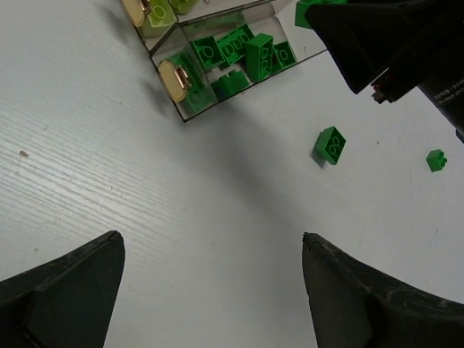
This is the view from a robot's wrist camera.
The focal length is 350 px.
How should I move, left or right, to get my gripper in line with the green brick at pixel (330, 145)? Right.
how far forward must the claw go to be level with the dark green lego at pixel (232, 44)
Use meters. Roughly 0.328 m.
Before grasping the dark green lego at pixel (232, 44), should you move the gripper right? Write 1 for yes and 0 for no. 1
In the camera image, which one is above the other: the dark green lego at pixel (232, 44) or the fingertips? The dark green lego at pixel (232, 44).
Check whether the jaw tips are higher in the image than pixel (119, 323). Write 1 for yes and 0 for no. 1.
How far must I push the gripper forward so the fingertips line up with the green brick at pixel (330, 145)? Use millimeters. Roughly 286 mm.
